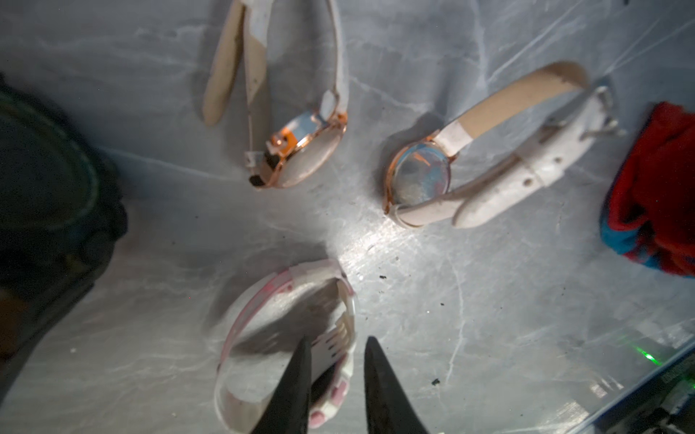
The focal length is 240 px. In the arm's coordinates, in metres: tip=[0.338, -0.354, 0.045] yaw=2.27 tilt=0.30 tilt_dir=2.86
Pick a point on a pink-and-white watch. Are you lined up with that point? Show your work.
Pink-and-white watch: at (311, 270)
Spot straight below the gripper: (336, 336)
Gap right in the picture ≈ -0.008 m
Gap up in the picture ≈ 0.025 m
Picture right, in the arm's axes = (cos(yaw), sin(yaw)) = (cos(2.27), sin(2.27)) = (-0.644, 0.765)
Picture up, in the arm's axes = (-sin(yaw), cos(yaw)) = (-0.765, -0.644)
Move = gap right × picture right + gap up × picture up = -0.008 × (-0.644, 0.765) + 0.025 × (-0.765, -0.644) = (-0.014, -0.022) m
Target = tip + move = (0.338, -0.354) + (-0.014, -0.022) = (0.324, -0.376) m
Distance to move = √((-0.014)² + (-0.022)²) = 0.026 m
Lined up (within 0.02 m)? 0.026 ≥ 0.02, so no
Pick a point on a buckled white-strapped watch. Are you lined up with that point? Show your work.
Buckled white-strapped watch: at (419, 177)
Spot straight below the gripper: (336, 336)
Gap right in the picture ≈ 0.038 m
Gap up in the picture ≈ 0.059 m
Picture right, in the arm's axes = (cos(yaw), sin(yaw)) = (cos(2.27), sin(2.27)) = (-0.644, 0.765)
Picture up, in the arm's axes = (-sin(yaw), cos(yaw)) = (-0.765, -0.644)
Move = gap right × picture right + gap up × picture up = 0.038 × (-0.644, 0.765) + 0.059 × (-0.765, -0.644) = (-0.070, -0.009) m
Target = tip + move = (0.338, -0.354) + (-0.070, -0.009) = (0.268, -0.363) m
Distance to move = √((-0.070)² + (-0.009)²) = 0.071 m
Lined up (within 0.02 m)? 0.071 ≥ 0.02, so no
